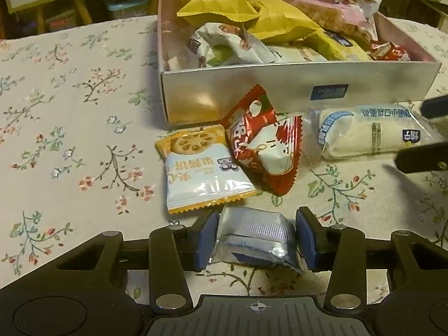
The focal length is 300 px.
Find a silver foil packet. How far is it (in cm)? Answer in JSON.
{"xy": [254, 236], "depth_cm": 14.0}
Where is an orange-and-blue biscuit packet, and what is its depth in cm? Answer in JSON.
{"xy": [199, 168], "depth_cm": 17.6}
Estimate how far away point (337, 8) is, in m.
0.275
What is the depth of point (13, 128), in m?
0.198
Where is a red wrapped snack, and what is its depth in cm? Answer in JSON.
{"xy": [262, 142], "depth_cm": 17.4}
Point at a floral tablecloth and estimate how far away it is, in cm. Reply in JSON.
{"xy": [39, 127], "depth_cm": 20.2}
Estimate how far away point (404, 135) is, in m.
0.205
